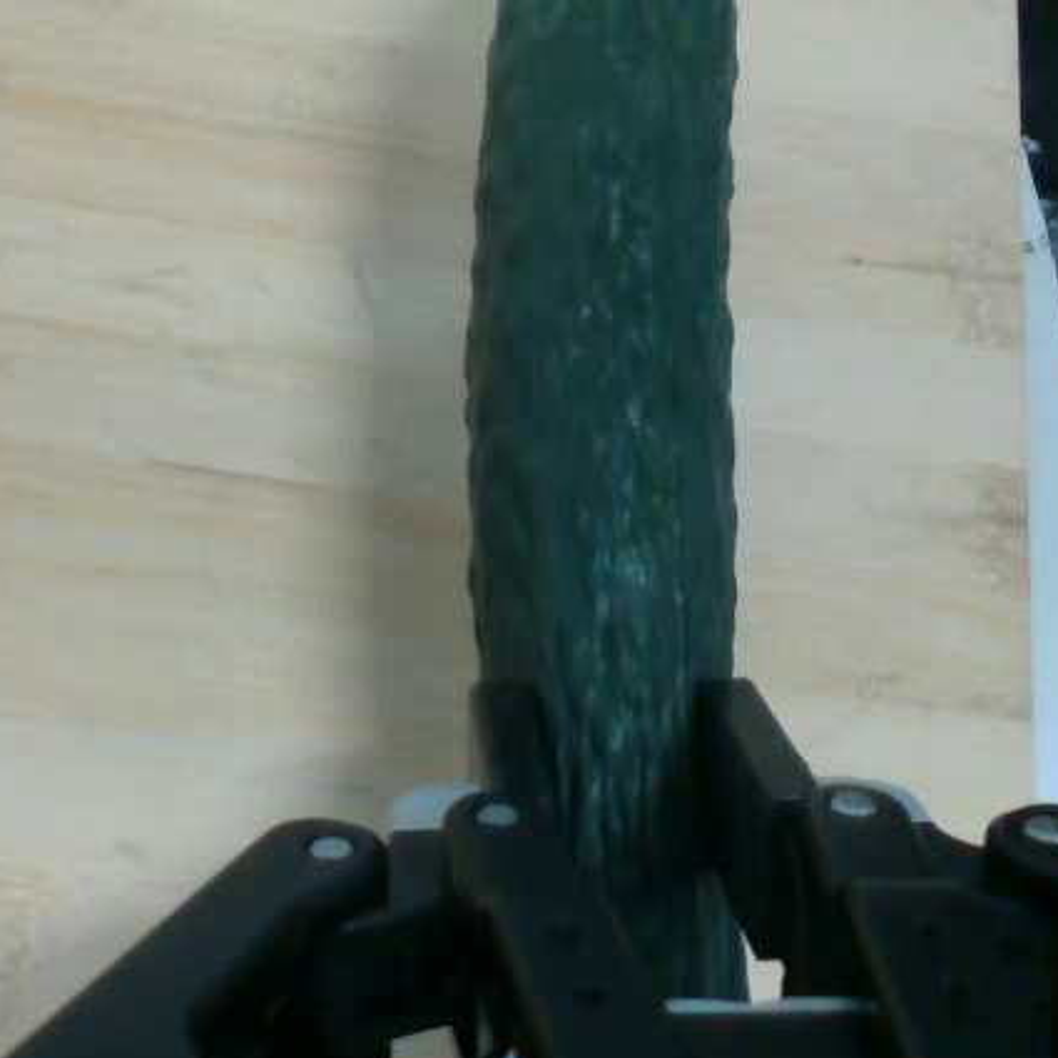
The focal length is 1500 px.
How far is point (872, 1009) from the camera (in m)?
0.12
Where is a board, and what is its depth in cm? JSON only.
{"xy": [1, 499], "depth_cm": 26.2}
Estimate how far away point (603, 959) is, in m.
0.12
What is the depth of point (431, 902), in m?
0.14
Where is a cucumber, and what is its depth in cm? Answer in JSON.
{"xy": [603, 499], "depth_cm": 19.3}
